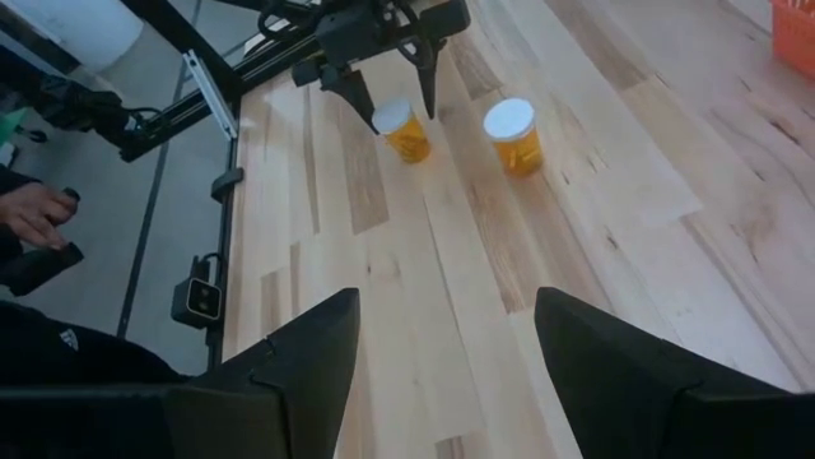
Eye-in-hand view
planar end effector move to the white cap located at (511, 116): 8 cm to the right, then 2 cm up
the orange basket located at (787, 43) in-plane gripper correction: 30 cm to the right, then 8 cm up
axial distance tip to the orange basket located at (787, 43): 27 cm
